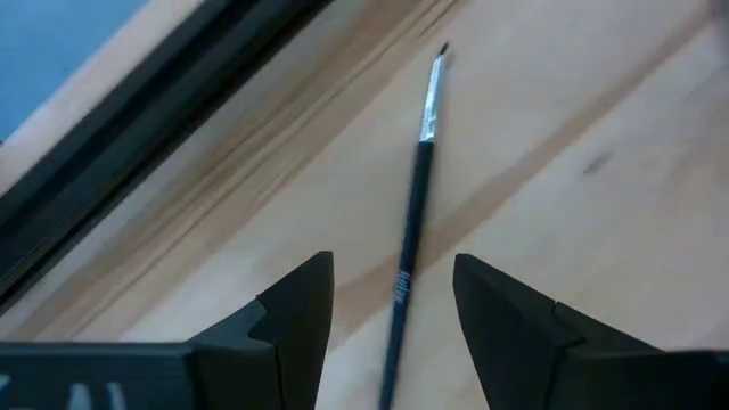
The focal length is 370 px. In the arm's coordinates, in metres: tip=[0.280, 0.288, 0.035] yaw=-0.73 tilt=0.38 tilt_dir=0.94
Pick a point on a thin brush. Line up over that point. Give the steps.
Thin brush: pixel (411, 216)
Where the gripper would land: (397, 262)
Gap right in the image ~ 0.005 m
Gap up in the image ~ 0.017 m
Image right, in the arm's axes = (cos(yaw), sin(yaw)) = (cos(-0.73), sin(-0.73)) = (0.745, -0.667)
Image up, in the arm's axes = (-sin(yaw), cos(yaw)) = (0.667, 0.745)
Move = gap right * image right + gap up * image up = 0.005 * (0.745, -0.667) + 0.017 * (0.667, 0.745) = (0.015, 0.009) m
Goal = tip + move = (0.280, 0.288) + (0.015, 0.009) = (0.295, 0.297) m
Distance to move = sqrt(0.015**2 + 0.009**2) = 0.017 m
Lined up before the move (within 0.02 m)? 0.017 < 0.02, so yes
